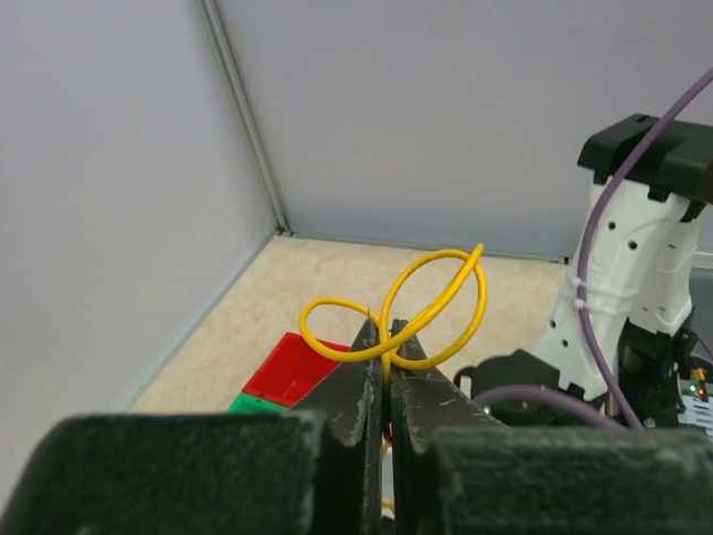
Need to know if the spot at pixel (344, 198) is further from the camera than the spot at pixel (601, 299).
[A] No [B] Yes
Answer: B
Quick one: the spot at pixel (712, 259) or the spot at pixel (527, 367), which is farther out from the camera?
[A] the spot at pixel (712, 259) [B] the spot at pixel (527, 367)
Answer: A
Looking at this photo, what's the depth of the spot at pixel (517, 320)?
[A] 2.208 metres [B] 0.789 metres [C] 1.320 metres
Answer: B
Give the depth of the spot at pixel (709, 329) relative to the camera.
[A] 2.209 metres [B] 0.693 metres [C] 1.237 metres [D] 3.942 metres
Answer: B
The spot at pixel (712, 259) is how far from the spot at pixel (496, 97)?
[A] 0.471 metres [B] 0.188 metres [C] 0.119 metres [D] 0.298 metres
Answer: A
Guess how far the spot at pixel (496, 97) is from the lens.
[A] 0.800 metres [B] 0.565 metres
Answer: A
